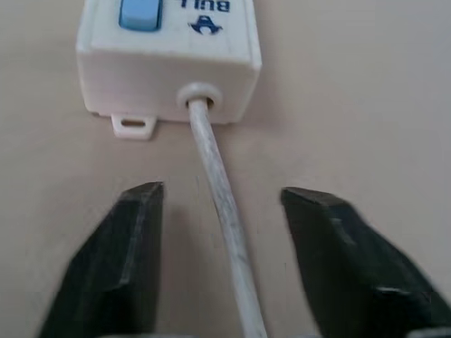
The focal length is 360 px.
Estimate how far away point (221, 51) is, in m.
0.123
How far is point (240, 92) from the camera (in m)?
0.135
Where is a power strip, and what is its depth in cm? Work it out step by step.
Location: (167, 32)
Edge pixels: (77, 41), (258, 41)
Span in the image = 258 - 77 = 181 px
Actual span ≈ 6.4 cm
Depth = focal length × actual span / span in the image = 360 × 6.4 / 181 = 12.7 cm
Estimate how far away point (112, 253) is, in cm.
6.6
